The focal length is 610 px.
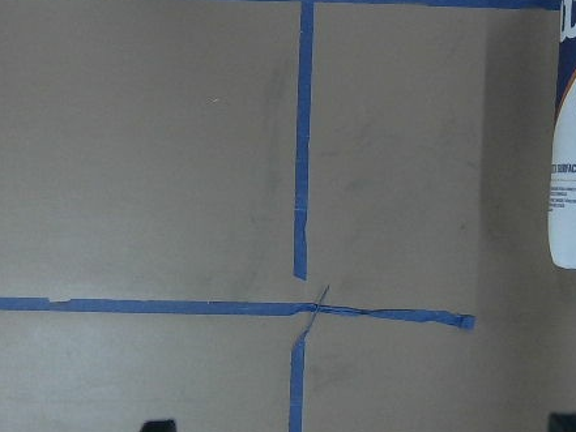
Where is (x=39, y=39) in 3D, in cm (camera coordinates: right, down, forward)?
(-18.5, -13.2, 45.9)

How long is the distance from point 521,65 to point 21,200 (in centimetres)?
39.3

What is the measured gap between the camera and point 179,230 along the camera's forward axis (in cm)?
46.4

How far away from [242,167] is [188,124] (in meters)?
0.05

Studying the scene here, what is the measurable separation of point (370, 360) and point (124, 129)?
25.7cm

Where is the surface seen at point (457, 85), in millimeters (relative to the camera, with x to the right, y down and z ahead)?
(129, -100, 457)

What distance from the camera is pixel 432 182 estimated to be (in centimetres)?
46.1

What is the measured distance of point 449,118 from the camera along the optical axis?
1.503 feet

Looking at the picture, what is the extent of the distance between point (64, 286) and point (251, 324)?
0.14 metres

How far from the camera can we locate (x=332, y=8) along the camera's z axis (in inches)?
17.91

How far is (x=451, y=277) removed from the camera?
1.522ft

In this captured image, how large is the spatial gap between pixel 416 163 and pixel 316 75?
10.1cm

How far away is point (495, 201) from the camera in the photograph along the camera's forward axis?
1.513ft

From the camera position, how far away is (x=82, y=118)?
46.1cm

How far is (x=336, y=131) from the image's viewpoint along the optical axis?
1.507 feet

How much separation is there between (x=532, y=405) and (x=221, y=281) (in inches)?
10.27

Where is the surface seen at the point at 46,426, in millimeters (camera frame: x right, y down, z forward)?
(-185, 161, 473)

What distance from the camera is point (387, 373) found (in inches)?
18.41
